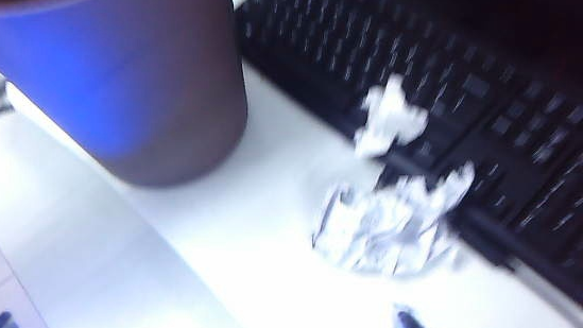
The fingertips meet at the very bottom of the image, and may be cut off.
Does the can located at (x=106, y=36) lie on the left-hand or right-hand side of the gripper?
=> Left.
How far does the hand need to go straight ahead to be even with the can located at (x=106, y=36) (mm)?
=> 205 mm.
